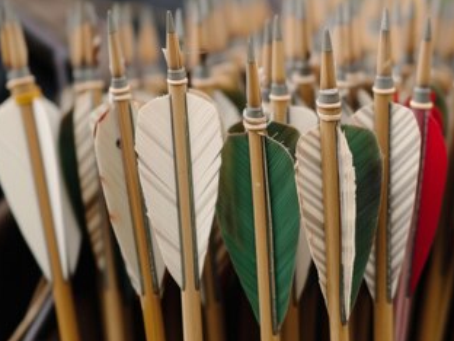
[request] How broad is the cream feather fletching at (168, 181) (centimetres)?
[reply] Around 3.9 centimeters across.
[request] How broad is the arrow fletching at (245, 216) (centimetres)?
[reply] Around 4.1 centimeters across.
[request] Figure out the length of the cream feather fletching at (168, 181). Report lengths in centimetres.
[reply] Maybe 9.8 centimeters.
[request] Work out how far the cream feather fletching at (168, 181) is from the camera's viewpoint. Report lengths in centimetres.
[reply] Approximately 72.4 centimeters.
